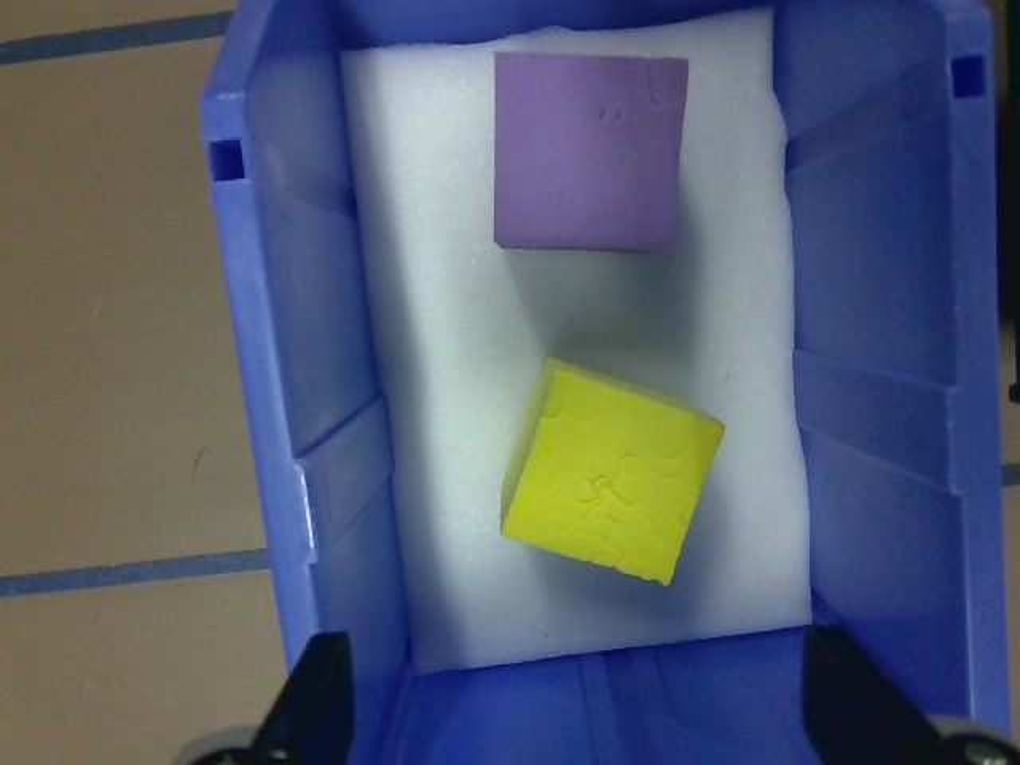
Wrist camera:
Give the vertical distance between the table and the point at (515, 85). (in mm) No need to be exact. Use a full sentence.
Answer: The point at (515, 85) is 91 mm above the table.
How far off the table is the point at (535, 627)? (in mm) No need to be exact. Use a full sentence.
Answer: Measured up from the table, the point at (535, 627) is at 36 mm.
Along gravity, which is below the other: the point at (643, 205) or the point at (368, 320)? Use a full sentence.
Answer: The one that's lower is the point at (368, 320).
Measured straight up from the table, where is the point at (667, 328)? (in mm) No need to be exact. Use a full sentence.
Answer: Measured up from the table, the point at (667, 328) is at 30 mm.
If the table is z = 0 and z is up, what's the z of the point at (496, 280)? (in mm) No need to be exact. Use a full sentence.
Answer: The point at (496, 280) is 33 mm above the table.
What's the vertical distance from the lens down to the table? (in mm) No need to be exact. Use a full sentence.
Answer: The camera is 327 mm above the table.
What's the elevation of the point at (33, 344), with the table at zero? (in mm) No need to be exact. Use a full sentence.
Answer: The point at (33, 344) is 0 mm above the table.
